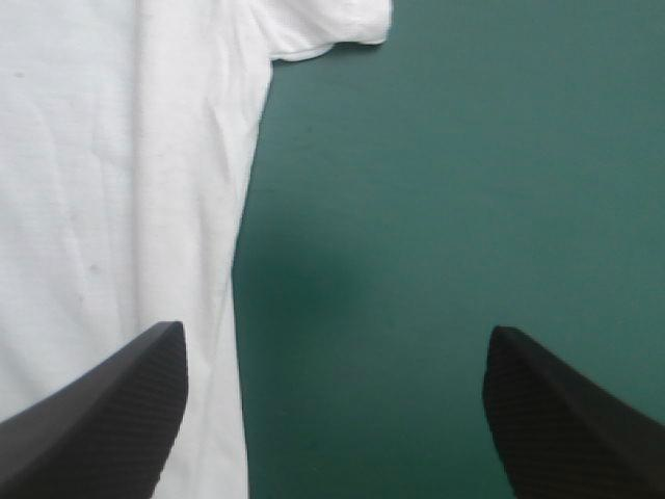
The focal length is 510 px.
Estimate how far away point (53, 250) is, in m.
0.24
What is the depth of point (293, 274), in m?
0.25
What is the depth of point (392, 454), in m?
0.26
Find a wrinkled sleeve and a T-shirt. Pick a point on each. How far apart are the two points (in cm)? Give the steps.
Wrinkled sleeve: pixel (301, 30), depth ~ 25.2 cm
T-shirt: pixel (132, 99), depth ~ 24.8 cm
Gap across the image ~ 8.8 cm
Depth gap = 25.2 - 24.8 = 0.4 cm
Straight-line distance = sqrt(gap across the image**2 + depth gap**2) = sqrt(8.8**2 + 0.4**2) = 8.8 cm
